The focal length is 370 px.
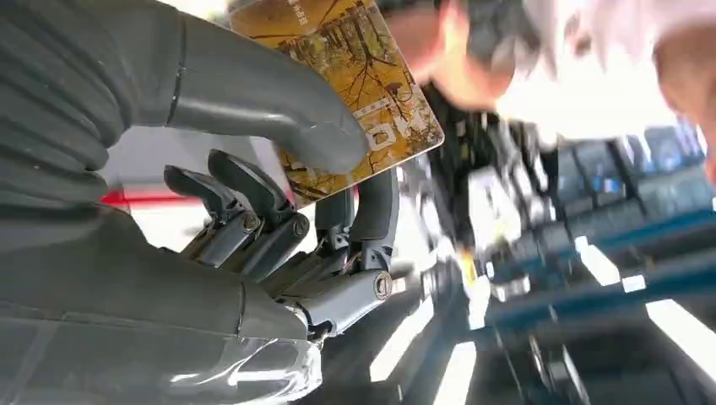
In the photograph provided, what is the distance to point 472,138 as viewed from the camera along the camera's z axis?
2028 millimetres
